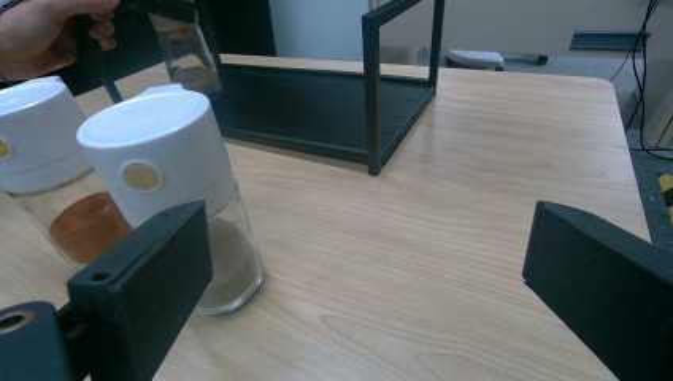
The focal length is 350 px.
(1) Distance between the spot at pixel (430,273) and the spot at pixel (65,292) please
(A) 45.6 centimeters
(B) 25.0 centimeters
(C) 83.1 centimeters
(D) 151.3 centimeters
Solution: (B)
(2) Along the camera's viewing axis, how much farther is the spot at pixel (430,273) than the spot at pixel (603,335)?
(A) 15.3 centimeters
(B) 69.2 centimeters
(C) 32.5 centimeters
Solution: (A)
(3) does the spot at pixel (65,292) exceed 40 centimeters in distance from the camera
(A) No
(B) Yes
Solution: (A)
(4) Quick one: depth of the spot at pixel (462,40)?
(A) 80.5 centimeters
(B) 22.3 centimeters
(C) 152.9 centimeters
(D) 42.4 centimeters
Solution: (C)
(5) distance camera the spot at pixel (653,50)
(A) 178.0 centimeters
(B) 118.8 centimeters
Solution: (B)
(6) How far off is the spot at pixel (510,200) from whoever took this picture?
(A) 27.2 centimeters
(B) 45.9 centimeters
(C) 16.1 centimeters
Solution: (A)
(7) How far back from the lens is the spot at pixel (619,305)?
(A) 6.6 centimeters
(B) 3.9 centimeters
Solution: (A)
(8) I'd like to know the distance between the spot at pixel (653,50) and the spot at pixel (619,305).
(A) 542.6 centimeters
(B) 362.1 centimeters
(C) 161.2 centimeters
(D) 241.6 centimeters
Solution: (C)
